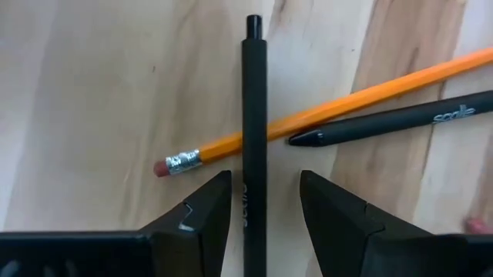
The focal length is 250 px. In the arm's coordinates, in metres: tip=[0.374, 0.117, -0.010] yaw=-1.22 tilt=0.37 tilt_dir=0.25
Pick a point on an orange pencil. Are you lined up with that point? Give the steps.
Orange pencil: at (323, 115)
Where the gripper would land: (271, 184)
Gap right in the image ≈ 0.022 m
Gap up in the image ≈ 0.029 m
Image right, in the arm's axes = (cos(yaw), sin(yaw)) = (cos(-1.22), sin(-1.22)) = (0.344, -0.939)
Image up, in the arm's axes = (-sin(yaw), cos(yaw)) = (0.939, 0.344)
Move = gap right · image right + gap up · image up = 0.022 · (0.344, -0.939) + 0.029 · (0.939, 0.344) = (0.035, -0.011) m
Target = tip + move = (0.374, 0.117) + (0.035, -0.011) = (0.409, 0.106) m
Distance to move = √(0.035² + (-0.011)²) = 0.037 m
Lined up (within 0.02 m)? 0.037 ≥ 0.02, so no
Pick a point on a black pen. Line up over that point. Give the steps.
Black pen: at (254, 138)
Where the gripper would land: (271, 184)
Gap right in the image ≈ -0.008 m
Gap up in the image ≈ 0.020 m
Image right, in the arm's axes = (cos(yaw), sin(yaw)) = (cos(-1.22), sin(-1.22)) = (0.344, -0.939)
Image up, in the arm's axes = (-sin(yaw), cos(yaw)) = (0.939, 0.344)
Move = gap right · image right + gap up · image up = -0.008 · (0.344, -0.939) + 0.020 · (0.939, 0.344) = (0.016, 0.014) m
Target = tip + move = (0.374, 0.117) + (0.016, 0.014) = (0.390, 0.131) m
Distance to move = √(0.016² + 0.014²) = 0.021 m
Lined up to begin with (within 0.02 m)? 0.021 ≥ 0.02, so no
